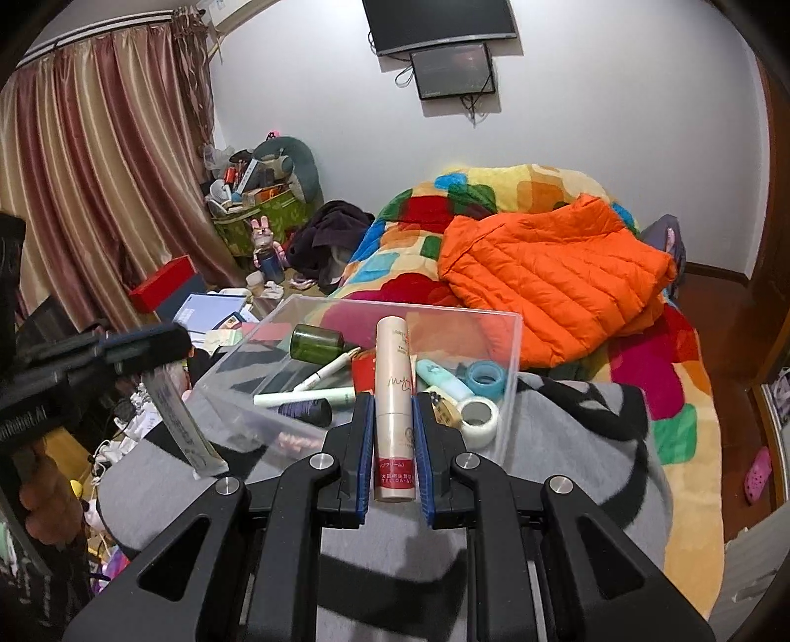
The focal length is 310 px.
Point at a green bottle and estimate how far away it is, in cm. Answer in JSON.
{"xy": [319, 346], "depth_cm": 32.3}
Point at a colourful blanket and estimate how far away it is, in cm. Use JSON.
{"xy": [393, 266], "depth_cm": 68.9}
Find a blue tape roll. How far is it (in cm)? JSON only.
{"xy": [487, 378], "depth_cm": 28.2}
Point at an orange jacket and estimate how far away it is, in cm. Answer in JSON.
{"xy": [580, 282], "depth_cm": 40.9}
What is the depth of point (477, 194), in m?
0.781
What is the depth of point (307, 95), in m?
1.422
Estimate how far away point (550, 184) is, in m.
0.687
